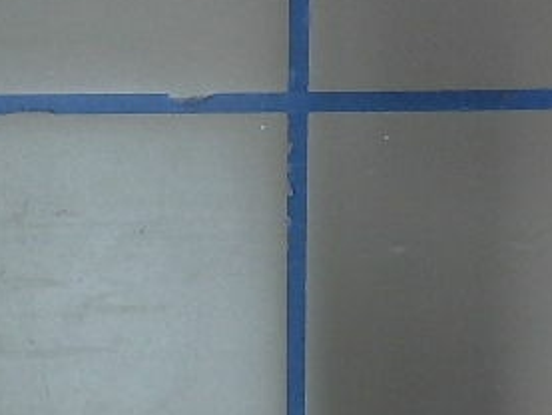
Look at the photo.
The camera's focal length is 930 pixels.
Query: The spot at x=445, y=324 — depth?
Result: Maybe 47.8 cm.
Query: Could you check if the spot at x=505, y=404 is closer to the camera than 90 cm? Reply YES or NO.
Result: YES
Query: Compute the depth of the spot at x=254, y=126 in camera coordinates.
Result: Roughly 46.5 cm.
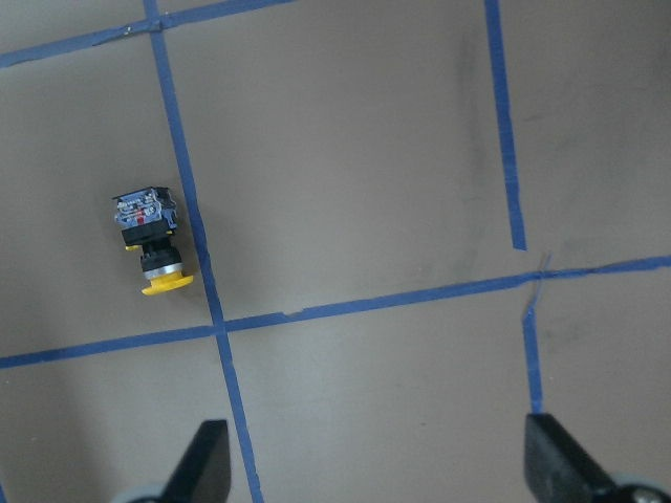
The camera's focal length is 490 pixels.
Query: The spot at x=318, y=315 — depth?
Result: Maybe 38.7 cm.
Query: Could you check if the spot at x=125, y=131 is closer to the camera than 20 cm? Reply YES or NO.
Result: NO
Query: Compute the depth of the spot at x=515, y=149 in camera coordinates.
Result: Roughly 35.4 cm.
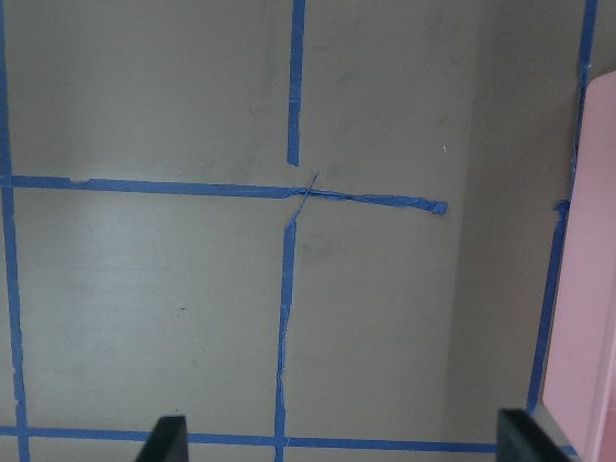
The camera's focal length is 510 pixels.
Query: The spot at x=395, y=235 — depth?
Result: Maybe 44.4 cm.
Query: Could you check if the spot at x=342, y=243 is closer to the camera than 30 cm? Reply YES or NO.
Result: NO
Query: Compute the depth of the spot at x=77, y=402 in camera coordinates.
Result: Roughly 46.7 cm.
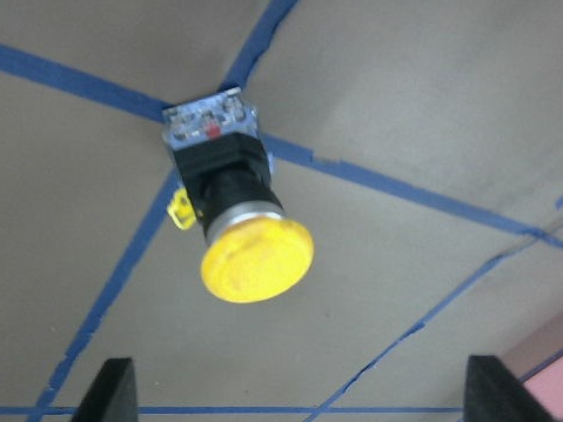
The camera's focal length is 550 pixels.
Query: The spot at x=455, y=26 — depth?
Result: Maybe 22.6 cm.
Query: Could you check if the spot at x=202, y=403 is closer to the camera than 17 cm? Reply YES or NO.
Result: NO
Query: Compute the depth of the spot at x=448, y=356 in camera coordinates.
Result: Roughly 49.3 cm.
